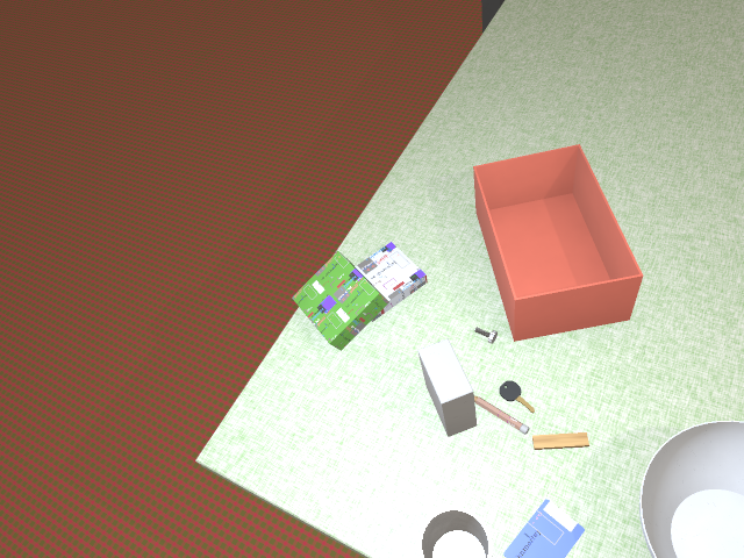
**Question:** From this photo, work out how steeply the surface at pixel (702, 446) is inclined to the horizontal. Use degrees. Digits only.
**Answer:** 64

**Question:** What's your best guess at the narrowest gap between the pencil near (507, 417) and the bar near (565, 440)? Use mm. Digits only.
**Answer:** 8

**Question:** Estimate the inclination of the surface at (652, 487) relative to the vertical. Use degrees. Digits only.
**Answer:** 27

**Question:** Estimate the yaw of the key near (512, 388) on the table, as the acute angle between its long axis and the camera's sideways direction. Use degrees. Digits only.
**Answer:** 51

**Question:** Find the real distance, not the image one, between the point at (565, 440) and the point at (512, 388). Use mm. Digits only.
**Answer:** 95

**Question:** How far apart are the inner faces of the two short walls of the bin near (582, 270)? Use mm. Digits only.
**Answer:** 250

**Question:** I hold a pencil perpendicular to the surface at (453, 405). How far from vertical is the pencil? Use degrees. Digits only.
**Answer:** 89

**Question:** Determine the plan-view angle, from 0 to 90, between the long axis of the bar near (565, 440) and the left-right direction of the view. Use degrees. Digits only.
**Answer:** 0

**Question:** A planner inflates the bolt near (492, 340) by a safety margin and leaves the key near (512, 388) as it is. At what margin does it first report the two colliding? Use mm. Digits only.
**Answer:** 60

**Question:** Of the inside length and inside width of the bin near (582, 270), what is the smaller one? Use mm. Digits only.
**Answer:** 158

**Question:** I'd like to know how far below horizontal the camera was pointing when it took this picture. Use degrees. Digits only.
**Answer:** 53

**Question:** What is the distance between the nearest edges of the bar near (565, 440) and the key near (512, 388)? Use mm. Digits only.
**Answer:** 32

